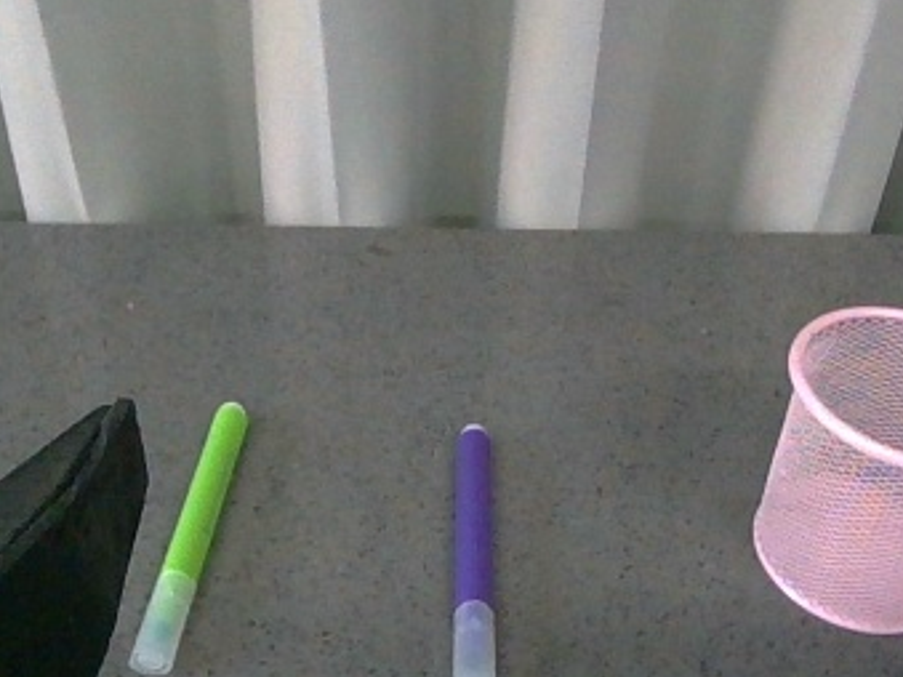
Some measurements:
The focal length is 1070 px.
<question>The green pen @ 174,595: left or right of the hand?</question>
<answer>left</answer>
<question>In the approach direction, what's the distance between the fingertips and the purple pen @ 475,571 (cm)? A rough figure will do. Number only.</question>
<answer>22</answer>
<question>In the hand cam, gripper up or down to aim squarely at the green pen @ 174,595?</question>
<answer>down</answer>
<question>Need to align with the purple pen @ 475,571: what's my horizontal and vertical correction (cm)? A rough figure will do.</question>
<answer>left: 0, down: 26</answer>
